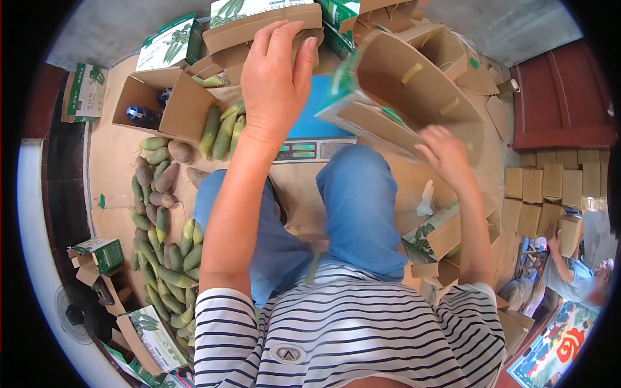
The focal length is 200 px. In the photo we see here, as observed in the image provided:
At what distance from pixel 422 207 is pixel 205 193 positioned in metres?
0.813

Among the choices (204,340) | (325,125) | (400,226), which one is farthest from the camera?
(400,226)

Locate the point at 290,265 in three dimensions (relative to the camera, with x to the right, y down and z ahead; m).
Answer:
(-0.069, 0.164, 0.406)

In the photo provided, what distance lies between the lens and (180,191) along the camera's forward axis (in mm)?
710

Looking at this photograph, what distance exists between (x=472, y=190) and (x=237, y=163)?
35.5 centimetres

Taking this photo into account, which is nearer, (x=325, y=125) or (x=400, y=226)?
(x=325, y=125)

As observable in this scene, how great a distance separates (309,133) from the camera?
2.047 ft

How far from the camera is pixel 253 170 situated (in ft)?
0.678

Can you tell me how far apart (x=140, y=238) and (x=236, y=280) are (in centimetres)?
85.9

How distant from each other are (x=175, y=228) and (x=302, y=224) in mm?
595

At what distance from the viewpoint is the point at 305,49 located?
163 millimetres

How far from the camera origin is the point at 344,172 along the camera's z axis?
1.065ft

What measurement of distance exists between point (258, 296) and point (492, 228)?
86.1 cm

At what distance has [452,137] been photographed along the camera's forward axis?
0.282 m

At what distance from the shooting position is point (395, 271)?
413 mm

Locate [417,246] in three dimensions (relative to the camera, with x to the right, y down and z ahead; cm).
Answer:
(35.0, 20.8, 64.6)

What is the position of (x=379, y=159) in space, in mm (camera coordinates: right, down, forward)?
(99, -52, 332)

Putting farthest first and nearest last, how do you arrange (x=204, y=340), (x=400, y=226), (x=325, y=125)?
1. (x=400, y=226)
2. (x=325, y=125)
3. (x=204, y=340)

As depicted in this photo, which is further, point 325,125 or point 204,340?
point 325,125

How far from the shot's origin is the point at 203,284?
229mm

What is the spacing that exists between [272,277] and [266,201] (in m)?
0.148

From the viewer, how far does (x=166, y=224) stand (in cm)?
69.4
